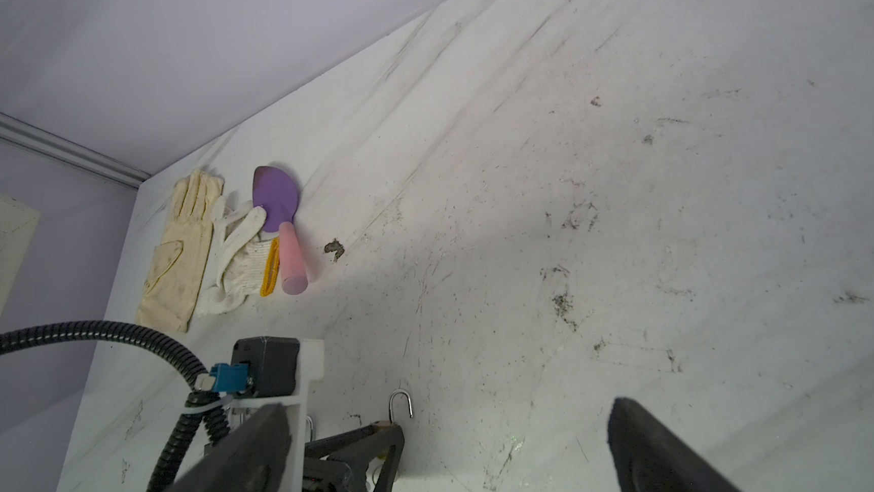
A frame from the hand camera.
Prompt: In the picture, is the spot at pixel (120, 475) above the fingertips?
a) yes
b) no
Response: b

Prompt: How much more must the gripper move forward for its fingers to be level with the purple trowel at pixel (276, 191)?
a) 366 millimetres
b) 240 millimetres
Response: a

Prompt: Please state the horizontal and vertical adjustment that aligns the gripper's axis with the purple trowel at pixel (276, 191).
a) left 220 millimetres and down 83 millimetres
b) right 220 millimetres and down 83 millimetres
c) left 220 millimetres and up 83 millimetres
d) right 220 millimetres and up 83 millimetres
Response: a

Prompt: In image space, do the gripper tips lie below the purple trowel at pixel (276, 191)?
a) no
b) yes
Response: b

